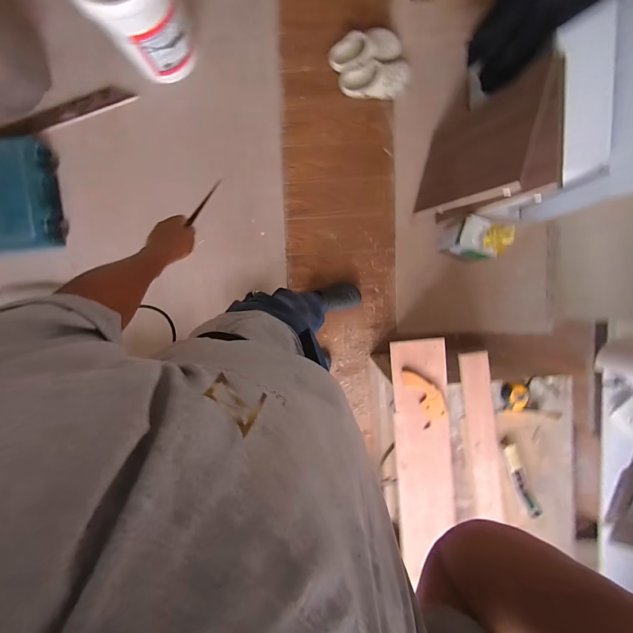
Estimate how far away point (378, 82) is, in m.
1.252
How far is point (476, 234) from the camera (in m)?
1.192
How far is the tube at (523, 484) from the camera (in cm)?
91.5
